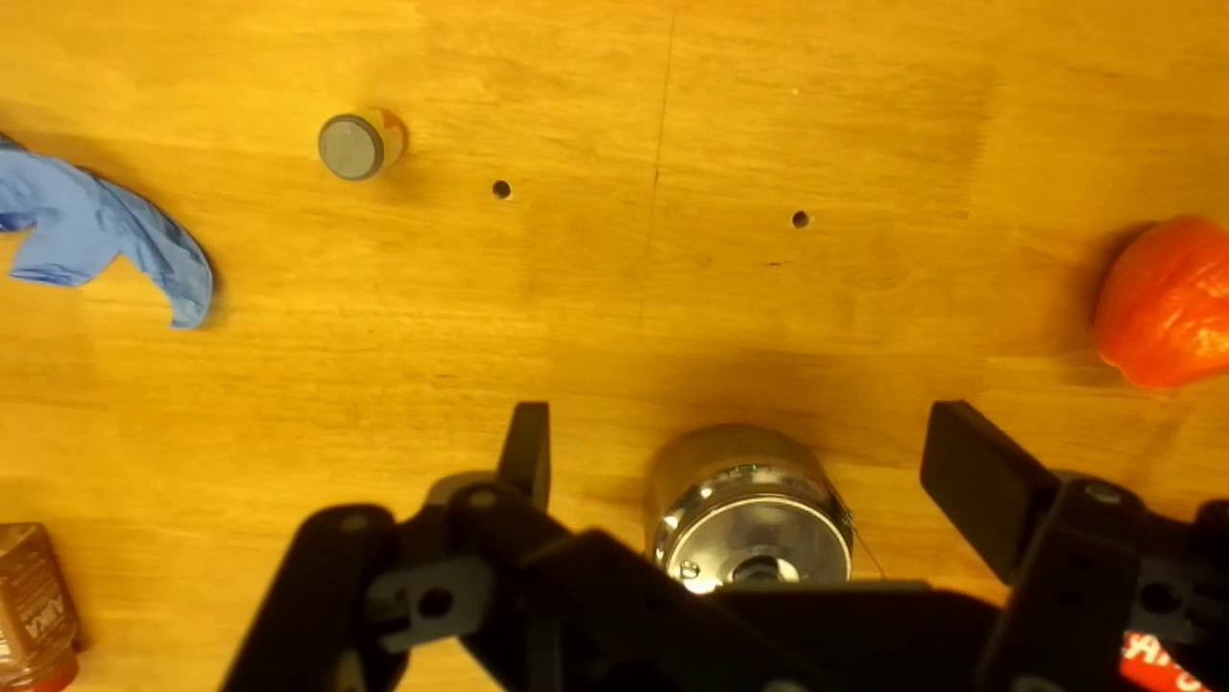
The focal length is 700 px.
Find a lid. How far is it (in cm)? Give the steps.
Position in the image: (351, 145)
Edges: (329, 120), (372, 174)
Size in the image = √((372 − 329)² + (174 − 120)²) = 69 px
Physical size ≈ 3.0 cm
Distance from the camera = focal length × physical size / size in the image = 700 × 3.0 / 69 = 30.4 cm
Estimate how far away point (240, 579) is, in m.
0.46
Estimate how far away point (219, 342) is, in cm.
40.2
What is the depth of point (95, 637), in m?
0.47
